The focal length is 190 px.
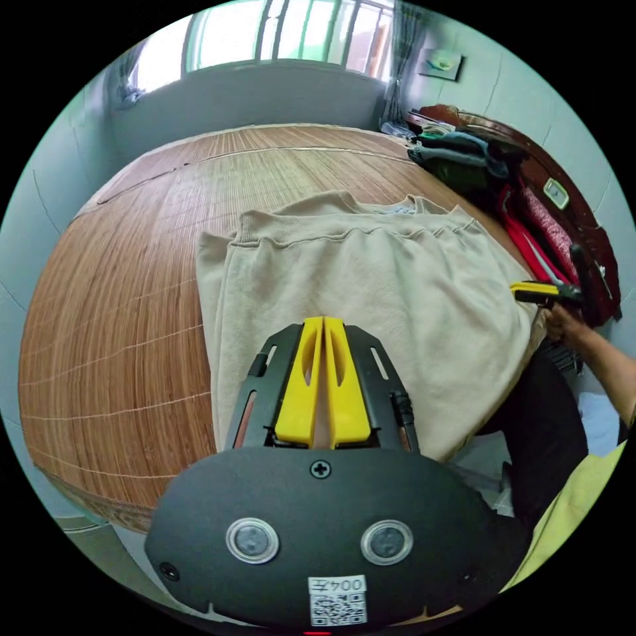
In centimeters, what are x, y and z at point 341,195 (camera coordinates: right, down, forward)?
(3.7, -22.7, 28.3)

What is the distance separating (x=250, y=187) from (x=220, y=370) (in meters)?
0.371

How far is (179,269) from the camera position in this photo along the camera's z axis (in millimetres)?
204

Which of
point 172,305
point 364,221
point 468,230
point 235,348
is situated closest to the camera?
point 235,348

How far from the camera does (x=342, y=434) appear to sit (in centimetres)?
6.2

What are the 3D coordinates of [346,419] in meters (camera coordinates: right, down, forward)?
(0.010, 0.037, 0.067)

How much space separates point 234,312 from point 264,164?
0.464 m

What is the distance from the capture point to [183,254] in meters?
0.215

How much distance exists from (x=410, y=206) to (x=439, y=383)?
0.393 m

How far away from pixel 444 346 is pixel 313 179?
417 millimetres

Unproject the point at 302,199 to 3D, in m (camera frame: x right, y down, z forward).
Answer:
(-0.029, -0.203, 0.265)

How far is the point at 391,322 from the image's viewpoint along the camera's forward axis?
16.9 centimetres

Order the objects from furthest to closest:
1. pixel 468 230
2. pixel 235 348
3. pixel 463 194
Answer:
1. pixel 463 194
2. pixel 468 230
3. pixel 235 348

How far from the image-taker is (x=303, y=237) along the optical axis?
222 millimetres

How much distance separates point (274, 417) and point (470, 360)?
0.205m

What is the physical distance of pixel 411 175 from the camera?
50.4 centimetres

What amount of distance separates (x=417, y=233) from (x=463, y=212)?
0.298 metres

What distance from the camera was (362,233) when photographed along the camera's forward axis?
0.752ft

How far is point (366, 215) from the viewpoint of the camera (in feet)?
0.892

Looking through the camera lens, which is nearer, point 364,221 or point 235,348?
point 235,348

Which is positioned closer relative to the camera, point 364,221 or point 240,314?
point 240,314

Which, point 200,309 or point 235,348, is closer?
point 235,348

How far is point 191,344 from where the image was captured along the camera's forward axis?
16.5 centimetres
